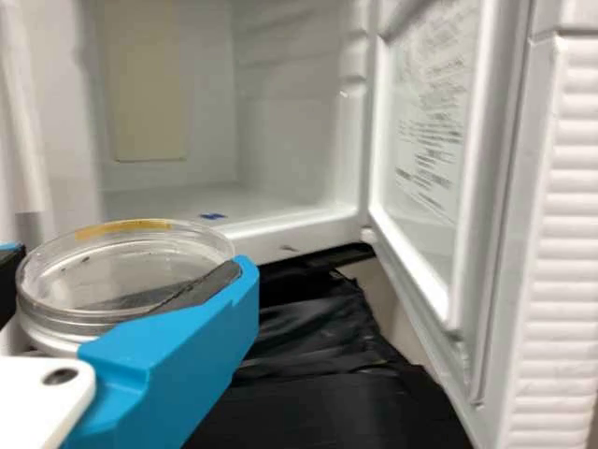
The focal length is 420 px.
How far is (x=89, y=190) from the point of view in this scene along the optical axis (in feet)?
0.918

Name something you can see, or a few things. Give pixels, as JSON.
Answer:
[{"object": "dish", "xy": [113, 271]}]

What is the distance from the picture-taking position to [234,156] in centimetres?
61.8

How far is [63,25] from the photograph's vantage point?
10.04 inches

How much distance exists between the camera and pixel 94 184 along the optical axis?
0.283 metres

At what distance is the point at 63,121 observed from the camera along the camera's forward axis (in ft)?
0.868

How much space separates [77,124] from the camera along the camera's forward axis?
0.270 meters

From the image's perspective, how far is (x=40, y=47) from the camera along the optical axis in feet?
0.824

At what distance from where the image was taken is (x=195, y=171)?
60.4 cm
